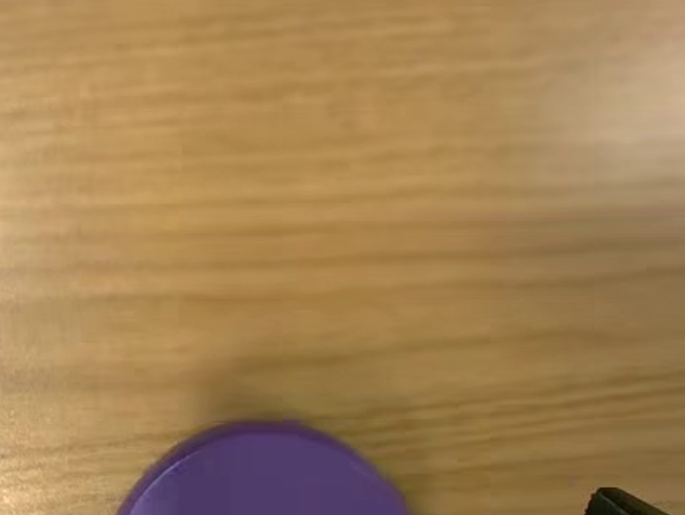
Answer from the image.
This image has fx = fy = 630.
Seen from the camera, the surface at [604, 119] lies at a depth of 20.6cm.
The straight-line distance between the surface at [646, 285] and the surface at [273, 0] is 14.1cm.
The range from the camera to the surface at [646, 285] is 19.5cm.
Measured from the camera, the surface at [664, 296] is 19.5cm away.
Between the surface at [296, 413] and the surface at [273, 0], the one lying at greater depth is the surface at [273, 0].
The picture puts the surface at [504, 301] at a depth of 18.6cm.
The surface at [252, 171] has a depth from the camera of 18.4cm.
